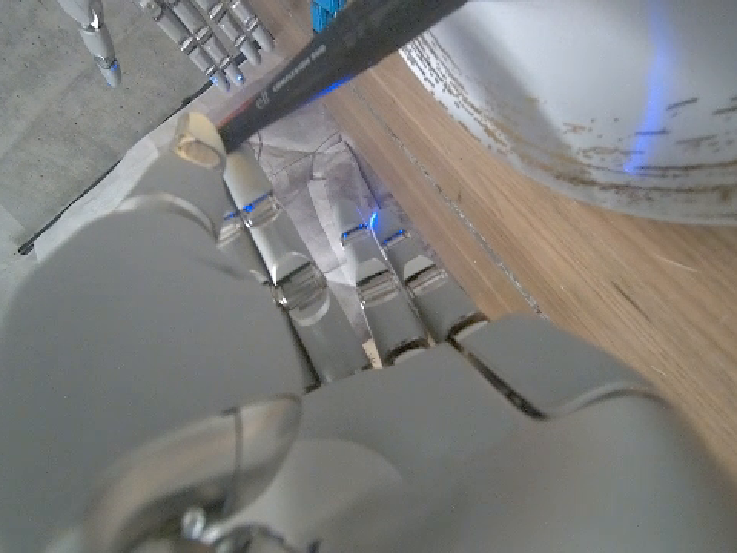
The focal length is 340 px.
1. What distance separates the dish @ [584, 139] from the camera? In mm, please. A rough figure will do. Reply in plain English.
Roughly 126 millimeters from the viewpoint.
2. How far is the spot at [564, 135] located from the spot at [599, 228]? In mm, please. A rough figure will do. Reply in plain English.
They're about 54 millimeters apart.
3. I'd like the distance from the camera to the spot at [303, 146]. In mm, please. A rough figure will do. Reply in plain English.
737 millimeters from the camera.
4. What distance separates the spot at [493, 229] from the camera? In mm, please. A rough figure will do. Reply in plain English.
Its depth is about 289 millimeters.
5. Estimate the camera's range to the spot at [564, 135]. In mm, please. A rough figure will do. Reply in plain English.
Approximately 134 millimeters.
